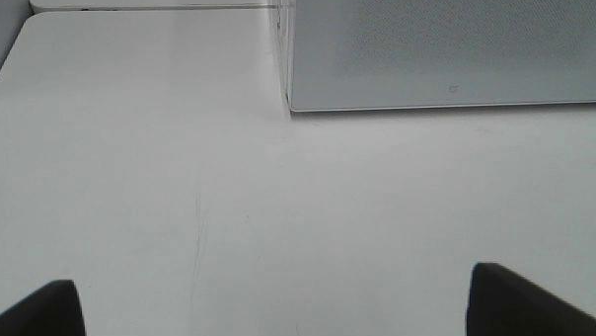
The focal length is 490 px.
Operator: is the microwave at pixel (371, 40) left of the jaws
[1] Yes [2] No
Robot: [2]
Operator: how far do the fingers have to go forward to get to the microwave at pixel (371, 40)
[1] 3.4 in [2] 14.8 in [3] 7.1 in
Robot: [2]
